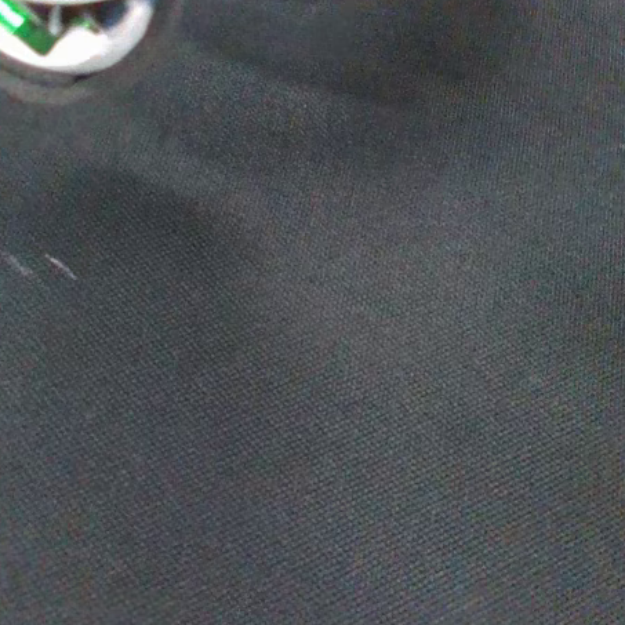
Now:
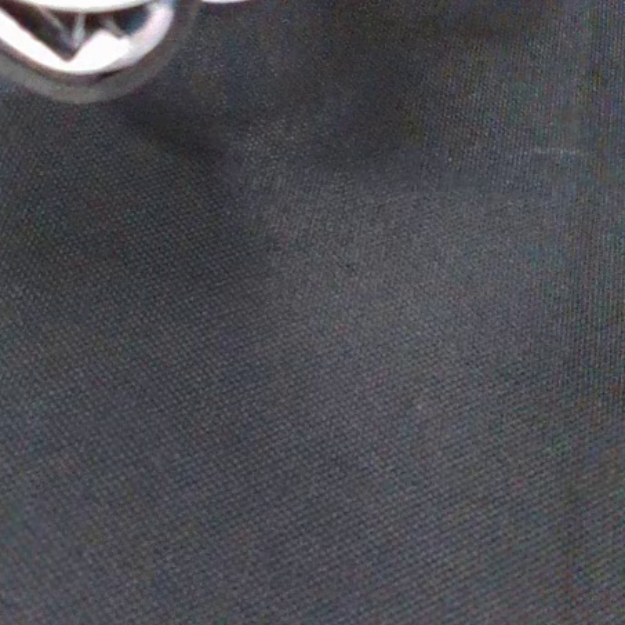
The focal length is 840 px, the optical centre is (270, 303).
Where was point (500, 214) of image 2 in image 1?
[591, 205]
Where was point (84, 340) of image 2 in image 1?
[238, 325]
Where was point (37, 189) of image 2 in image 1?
[187, 195]
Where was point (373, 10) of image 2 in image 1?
[466, 20]
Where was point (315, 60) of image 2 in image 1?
[417, 68]
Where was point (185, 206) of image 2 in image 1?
[313, 206]
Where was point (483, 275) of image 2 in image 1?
[579, 260]
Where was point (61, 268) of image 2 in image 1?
[213, 263]
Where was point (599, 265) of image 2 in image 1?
out of view
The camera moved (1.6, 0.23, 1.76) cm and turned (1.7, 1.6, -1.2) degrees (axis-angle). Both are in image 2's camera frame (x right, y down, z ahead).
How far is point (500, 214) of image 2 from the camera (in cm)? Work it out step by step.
Same point in image 1: (591, 205)
Lens distortion: small
Without the rotation = (591, 205) rotated by (-1.7, -1.6, 1.2) degrees = (565, 237)
Disparity in x = 565 - 500 = 65 px
Pixels from centre = 565 - 270 = 295 px
Depth = (focal length * move right - pixels from centre * move ahead) / disparity = (840 * 1.6 - 295 * 1.76) / 65 = (1344 - 519.2) / 65 = 824.8 / 65 = 12.7 cm
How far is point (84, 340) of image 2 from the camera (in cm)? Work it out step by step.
Same point in image 1: (238, 325)
Lens distortion: small
Without the rotation = (238, 325) rotated by (-1.7, -1.6, 1.2) degrees = (214, 349)
Disparity in x = 214 - 84 = 130 px
Pixels from centre = 214 - 270 = -56 px
Depth = (focal length * move right - pixels from centre * move ahead) / disparity = (840 * 1.6 - (-56) * 1.76) / 130 = (1344 - (-98.56)) / 130 = 1442.56 / 130 = 11.1 cm
